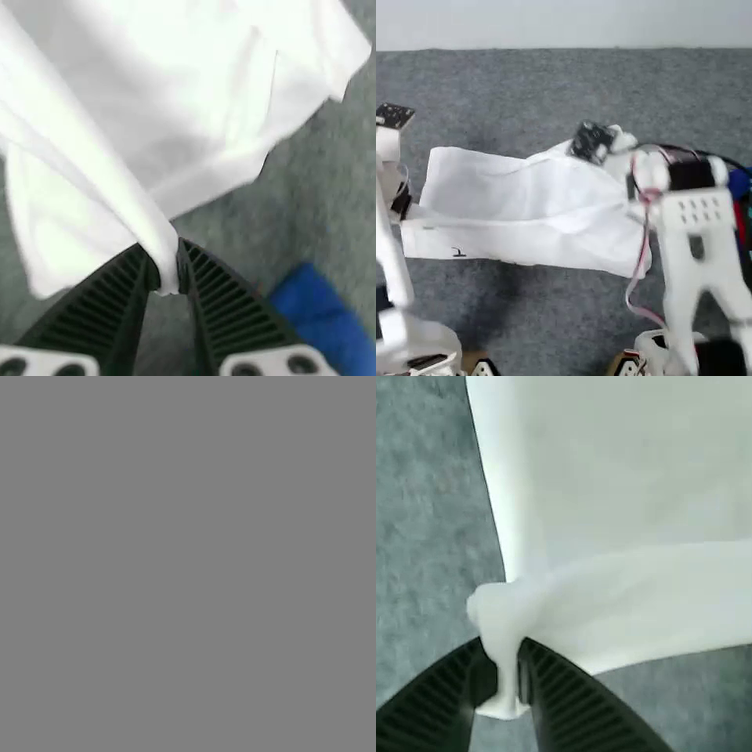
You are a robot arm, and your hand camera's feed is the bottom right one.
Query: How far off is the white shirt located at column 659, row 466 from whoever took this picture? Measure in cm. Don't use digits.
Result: Eighteen centimetres
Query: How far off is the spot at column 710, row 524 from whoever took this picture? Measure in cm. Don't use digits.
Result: Eighteen centimetres
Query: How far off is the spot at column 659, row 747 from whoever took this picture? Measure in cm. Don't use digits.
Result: Nine centimetres
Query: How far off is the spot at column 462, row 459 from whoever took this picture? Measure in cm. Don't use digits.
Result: Eighteen centimetres
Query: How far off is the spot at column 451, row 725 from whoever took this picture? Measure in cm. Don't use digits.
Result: Nine centimetres
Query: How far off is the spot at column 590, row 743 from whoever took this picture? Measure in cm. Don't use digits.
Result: Nine centimetres
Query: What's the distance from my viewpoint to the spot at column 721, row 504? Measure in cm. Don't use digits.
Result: Eighteen centimetres
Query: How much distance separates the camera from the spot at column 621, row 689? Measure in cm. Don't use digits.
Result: Twenty-two centimetres
